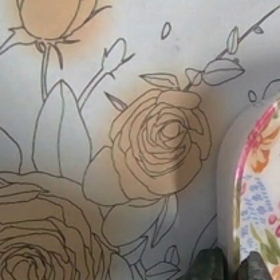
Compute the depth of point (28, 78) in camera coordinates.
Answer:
It's 11.7 centimetres away.
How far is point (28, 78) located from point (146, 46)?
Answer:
approx 2.6 centimetres
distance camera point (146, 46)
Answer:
It's roughly 12.7 centimetres from the lens.
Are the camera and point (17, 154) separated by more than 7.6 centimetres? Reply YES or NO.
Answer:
YES
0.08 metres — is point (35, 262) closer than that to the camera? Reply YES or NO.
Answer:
NO
